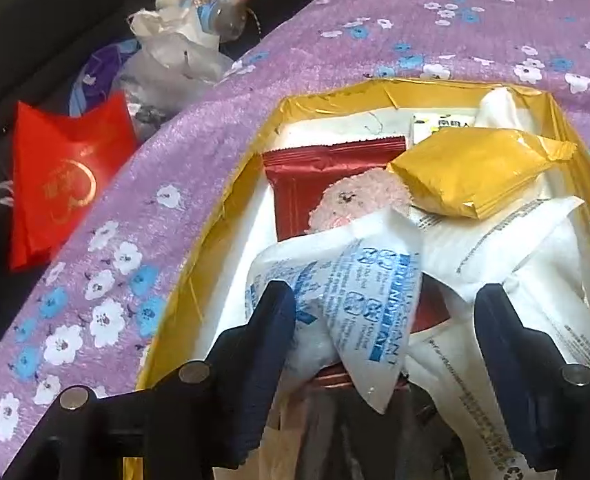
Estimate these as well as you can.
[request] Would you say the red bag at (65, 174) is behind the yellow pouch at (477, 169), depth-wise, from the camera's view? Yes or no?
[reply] Yes
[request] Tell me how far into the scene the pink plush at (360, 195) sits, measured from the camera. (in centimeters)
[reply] Depth: 17 centimeters.
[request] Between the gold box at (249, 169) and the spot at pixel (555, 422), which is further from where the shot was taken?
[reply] The gold box at (249, 169), it's more distant.
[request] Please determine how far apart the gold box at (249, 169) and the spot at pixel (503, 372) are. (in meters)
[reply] I'd say 0.18 meters.
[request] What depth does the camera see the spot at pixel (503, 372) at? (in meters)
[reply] Roughly 0.08 meters.
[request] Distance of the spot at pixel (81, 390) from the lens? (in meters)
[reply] Depth: 0.08 meters.
